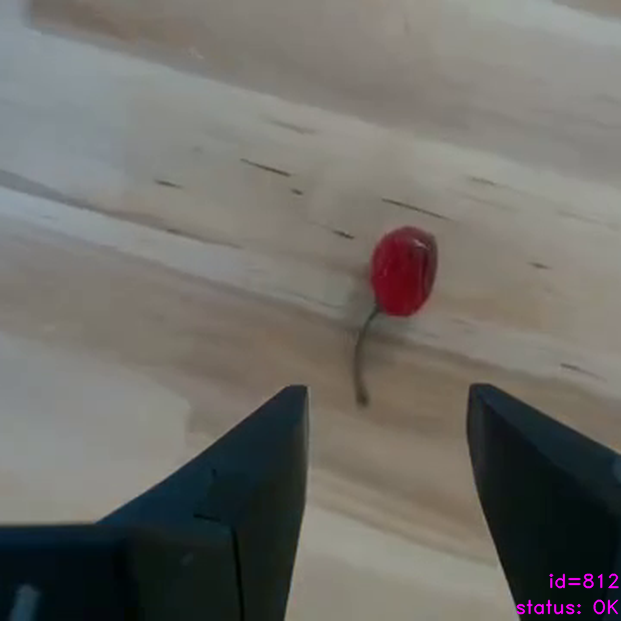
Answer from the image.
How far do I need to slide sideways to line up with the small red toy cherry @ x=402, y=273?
0.6 centimeters to the right.
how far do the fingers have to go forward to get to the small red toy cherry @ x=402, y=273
5.0 centimeters.
